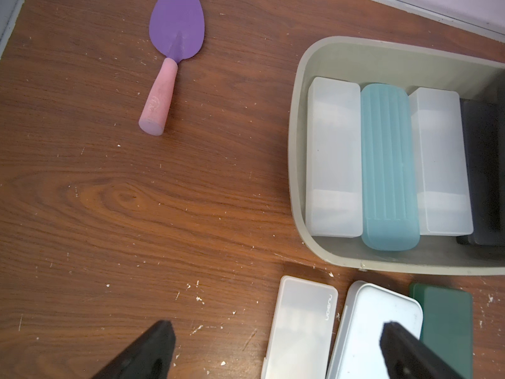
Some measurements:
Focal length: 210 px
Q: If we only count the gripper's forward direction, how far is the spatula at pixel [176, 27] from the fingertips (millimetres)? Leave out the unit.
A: 313
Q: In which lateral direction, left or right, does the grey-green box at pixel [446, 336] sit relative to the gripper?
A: right
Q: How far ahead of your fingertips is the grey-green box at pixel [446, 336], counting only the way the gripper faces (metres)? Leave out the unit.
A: 0.101
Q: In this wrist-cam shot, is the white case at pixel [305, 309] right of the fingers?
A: yes
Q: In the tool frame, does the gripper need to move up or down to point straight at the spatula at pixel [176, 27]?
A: up
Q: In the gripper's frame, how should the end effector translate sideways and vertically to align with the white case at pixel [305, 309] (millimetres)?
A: 33 right / 129 down
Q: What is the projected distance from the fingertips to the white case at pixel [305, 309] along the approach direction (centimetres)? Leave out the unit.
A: 10.4
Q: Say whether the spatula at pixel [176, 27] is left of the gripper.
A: yes
